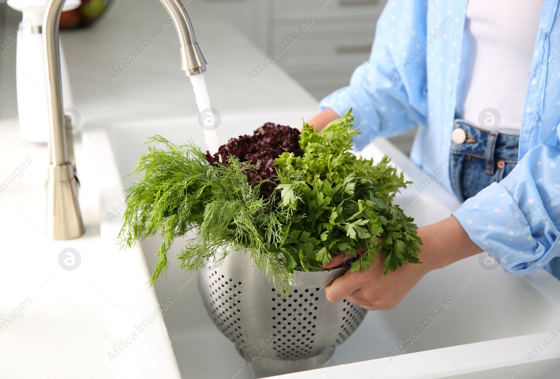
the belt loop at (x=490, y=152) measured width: 0.011 m.
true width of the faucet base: 0.043 m.
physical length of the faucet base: 0.102 m.
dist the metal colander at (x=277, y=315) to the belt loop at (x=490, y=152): 0.461 m.
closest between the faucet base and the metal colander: The metal colander.
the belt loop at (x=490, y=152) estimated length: 0.064 m.
